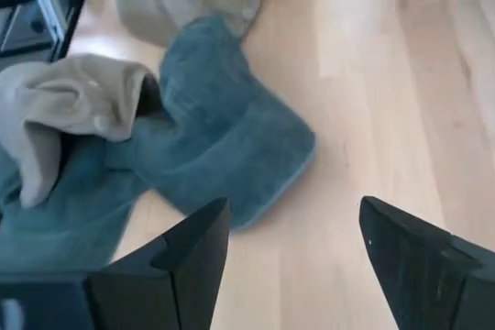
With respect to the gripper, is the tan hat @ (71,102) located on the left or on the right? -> left
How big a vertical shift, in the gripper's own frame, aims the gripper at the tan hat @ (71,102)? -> 1.4 cm up
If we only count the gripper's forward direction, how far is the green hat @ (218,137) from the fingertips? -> 17.2 cm
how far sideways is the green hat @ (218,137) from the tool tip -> 5.1 cm left
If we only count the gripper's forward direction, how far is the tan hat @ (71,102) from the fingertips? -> 18.0 cm
